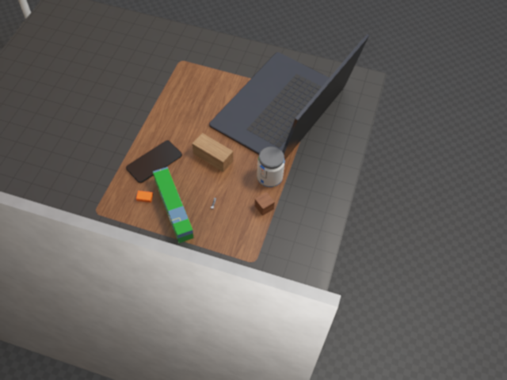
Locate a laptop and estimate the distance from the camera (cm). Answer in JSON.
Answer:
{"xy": [281, 102], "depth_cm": 170.7}

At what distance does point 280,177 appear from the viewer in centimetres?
154.1

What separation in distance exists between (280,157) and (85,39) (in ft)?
2.605

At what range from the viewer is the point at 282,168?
1508 millimetres

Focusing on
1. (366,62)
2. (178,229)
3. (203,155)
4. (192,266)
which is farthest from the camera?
(366,62)

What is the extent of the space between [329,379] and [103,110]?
3.630 feet

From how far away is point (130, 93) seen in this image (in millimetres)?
1730

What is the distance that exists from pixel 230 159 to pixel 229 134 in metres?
0.098

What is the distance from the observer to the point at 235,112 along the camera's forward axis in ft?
5.527

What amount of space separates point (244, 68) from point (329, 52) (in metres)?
1.035

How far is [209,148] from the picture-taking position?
1.567 meters

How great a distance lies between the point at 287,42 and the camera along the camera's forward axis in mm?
2752

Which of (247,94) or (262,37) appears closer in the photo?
(247,94)

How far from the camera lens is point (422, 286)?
2.098m

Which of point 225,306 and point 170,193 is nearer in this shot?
point 225,306

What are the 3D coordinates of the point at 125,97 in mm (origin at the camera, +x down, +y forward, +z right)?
(-270, 1719, -374)

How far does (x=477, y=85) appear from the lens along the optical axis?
2635 mm

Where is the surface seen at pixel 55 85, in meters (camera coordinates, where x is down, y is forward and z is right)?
(-0.307, 1.737, -0.583)

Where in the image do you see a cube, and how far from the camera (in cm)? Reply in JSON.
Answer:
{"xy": [264, 203], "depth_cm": 149.1}
